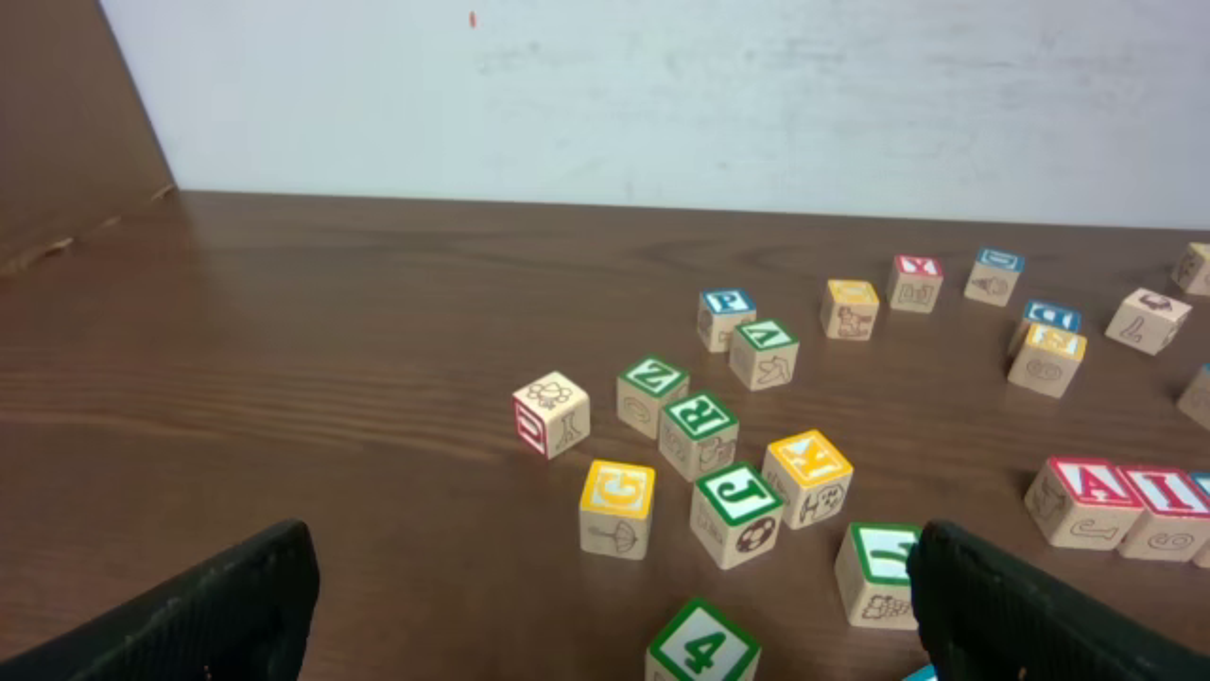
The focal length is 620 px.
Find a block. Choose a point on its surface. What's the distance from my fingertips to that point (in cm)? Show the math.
Where the fingertips would meet: at (603, 558), depth: about 9.5 cm
Block: at (808, 471), depth: about 28.3 cm
Forward = object depth - fingertip depth = 28.3 - 9.5 = 18.8 cm
Right of the fingertips: about 9.2 cm
Down from the fingertips: about 2.6 cm
Straight-line distance = sqrt(forward^2 + right^2 + down^2) = sqrt(18.8^2 + 9.2^2 + 2.6^2) = 21.1 cm
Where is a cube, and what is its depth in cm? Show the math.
Position in the image: (619, 485)
Opposite edges: (610, 554), (622, 464)
Size in the image = sqrt((622 - 610)^2 + (554 - 464)^2) = 91 px
Physical size: about 4.0 cm
Depth = focal length * physical size / size in the image = 620 * 4.0 / 91 = 27.3 cm
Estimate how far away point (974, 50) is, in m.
0.50
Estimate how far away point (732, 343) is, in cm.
38.6
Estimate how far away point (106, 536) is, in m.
0.29
